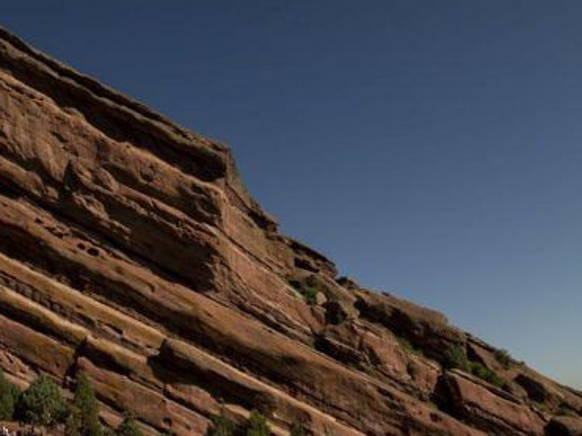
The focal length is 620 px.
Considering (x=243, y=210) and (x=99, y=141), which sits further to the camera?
(x=243, y=210)

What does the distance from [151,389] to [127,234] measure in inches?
533

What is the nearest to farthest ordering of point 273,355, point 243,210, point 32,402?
point 32,402
point 273,355
point 243,210

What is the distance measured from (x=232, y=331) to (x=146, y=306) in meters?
7.33

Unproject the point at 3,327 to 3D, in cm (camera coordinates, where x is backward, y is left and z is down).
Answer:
(-4568, 2157, 821)

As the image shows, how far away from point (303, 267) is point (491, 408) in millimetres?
29479

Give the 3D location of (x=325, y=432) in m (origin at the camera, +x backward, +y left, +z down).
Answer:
(-47.34, -2.53, 16.28)

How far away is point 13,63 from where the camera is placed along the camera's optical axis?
53.7 m

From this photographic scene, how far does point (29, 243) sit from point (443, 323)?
41479mm

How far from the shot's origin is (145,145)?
55828 mm

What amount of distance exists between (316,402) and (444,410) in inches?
485

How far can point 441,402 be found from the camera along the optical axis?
2159 inches

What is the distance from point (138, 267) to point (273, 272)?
1308 centimetres

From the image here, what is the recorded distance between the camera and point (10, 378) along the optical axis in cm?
4401

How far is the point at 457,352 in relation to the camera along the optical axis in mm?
61741

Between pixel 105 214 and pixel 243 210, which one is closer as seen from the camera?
pixel 105 214

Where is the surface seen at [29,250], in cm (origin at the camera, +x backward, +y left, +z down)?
(-4982, 2140, 266)

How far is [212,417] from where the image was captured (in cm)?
4580

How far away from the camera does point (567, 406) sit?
5964 cm

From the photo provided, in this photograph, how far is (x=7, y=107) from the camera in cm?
5187

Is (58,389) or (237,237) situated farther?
(237,237)

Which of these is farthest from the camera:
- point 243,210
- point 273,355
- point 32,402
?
point 243,210

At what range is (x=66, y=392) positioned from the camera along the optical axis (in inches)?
1750
